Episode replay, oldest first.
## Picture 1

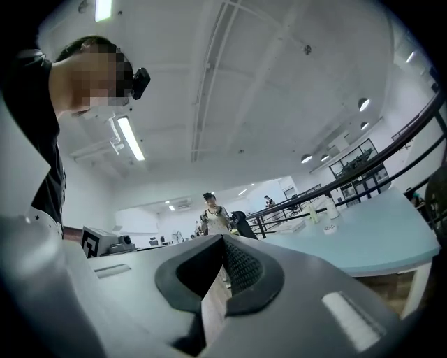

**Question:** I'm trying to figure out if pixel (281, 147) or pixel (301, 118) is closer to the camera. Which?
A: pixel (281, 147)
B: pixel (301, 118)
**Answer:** B

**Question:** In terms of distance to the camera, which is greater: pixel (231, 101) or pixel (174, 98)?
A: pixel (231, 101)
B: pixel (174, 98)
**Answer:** A

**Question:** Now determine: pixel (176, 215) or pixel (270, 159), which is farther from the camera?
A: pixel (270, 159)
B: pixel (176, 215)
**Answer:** B

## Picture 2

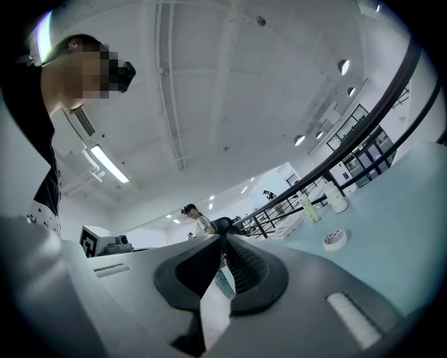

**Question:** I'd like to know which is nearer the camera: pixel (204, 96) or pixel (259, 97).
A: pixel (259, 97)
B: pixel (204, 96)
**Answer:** B

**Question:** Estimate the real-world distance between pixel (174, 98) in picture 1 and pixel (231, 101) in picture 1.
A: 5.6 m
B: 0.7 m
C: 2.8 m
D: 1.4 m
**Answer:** D

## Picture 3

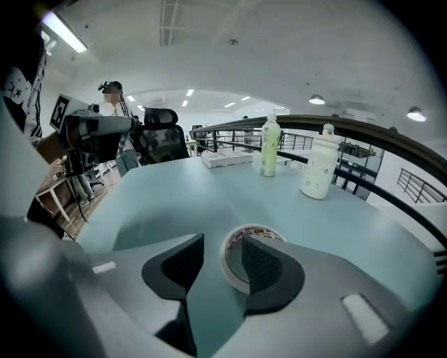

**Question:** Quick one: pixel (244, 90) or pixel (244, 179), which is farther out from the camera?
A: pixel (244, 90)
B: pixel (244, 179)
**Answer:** A

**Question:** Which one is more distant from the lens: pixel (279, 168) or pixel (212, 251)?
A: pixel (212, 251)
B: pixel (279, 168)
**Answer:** B

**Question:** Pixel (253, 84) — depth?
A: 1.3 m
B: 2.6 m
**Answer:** B

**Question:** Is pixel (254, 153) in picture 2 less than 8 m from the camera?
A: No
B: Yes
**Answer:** B

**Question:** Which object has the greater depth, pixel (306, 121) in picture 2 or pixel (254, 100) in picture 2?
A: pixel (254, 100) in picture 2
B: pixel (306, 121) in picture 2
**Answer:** B

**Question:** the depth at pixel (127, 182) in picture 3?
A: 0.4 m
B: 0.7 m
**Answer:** A

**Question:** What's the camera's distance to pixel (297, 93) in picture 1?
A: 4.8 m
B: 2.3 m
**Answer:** B

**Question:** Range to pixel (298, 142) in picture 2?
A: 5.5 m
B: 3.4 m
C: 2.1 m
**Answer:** B

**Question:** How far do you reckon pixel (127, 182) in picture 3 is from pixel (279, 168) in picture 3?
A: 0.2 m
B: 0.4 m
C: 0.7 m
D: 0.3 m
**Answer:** C

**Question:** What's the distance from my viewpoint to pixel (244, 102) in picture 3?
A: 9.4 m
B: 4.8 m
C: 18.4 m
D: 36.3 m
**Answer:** B

